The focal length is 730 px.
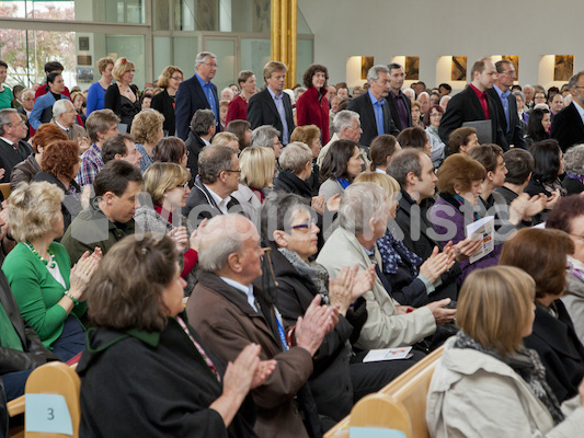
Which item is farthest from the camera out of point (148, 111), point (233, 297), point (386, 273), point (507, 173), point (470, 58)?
point (470, 58)

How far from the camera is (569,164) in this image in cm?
624

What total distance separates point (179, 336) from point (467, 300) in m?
0.94

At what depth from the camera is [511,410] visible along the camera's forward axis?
2222mm

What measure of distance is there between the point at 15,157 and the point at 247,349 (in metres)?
5.31

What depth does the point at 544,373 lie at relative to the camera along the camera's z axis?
2.45m

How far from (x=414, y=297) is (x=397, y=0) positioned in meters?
17.9

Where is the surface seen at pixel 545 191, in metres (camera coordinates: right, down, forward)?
(2.09, -0.23, 6.05)

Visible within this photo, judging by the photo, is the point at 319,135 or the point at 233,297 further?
the point at 319,135

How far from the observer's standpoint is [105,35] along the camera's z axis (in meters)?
19.0

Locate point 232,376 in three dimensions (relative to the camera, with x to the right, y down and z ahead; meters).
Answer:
(-0.20, 0.52, 2.43)

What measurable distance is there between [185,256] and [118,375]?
81.7 inches

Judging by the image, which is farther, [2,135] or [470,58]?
[470,58]

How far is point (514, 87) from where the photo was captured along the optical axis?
51.4ft

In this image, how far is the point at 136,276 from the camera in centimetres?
227

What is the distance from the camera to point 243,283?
9.51 ft

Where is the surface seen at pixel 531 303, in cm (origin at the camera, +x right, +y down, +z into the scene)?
(78, 28, 237)

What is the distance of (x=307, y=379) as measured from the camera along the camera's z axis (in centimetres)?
287

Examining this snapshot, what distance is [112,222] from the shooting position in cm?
415

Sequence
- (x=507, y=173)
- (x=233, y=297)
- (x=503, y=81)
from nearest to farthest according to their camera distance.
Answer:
1. (x=233, y=297)
2. (x=507, y=173)
3. (x=503, y=81)

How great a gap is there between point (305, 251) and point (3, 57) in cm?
1651

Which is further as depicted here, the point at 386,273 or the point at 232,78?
the point at 232,78

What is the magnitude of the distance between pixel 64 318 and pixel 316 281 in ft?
4.03
